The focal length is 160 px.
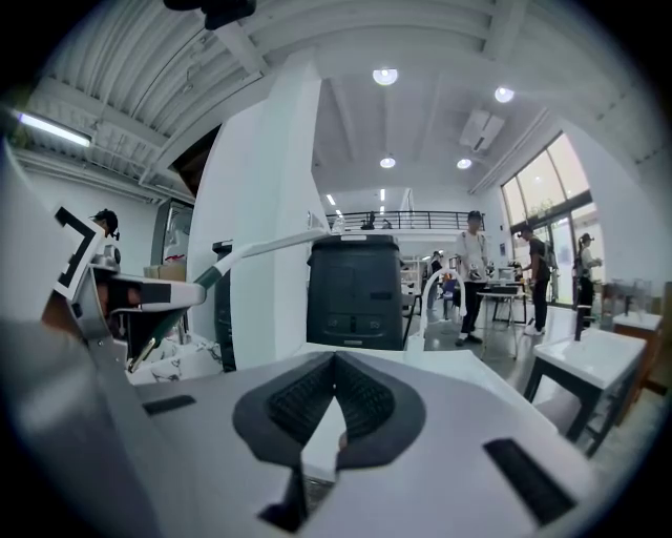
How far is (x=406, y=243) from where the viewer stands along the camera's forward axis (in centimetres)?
557.4

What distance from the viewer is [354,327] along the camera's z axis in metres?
0.811

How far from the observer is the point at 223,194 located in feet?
3.493

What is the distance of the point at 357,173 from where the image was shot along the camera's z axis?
5.498m

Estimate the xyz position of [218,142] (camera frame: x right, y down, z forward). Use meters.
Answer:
(-1.027, -1.126, 0.962)

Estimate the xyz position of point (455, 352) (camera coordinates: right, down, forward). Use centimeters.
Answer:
(46.2, 31.7, 49.4)

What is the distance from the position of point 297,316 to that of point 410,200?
633.9 centimetres

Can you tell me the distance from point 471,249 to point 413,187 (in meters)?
4.988

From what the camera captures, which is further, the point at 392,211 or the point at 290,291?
the point at 392,211

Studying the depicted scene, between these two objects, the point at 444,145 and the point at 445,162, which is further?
the point at 445,162

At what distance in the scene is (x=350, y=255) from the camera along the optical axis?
840 mm

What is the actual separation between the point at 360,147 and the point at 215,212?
5335 millimetres

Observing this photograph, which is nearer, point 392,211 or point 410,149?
point 410,149

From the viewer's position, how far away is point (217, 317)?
94.5cm

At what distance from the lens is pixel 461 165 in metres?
4.094

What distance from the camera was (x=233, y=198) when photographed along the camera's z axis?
3.749 ft

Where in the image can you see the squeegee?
(264, 246)

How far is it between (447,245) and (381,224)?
262.7 centimetres
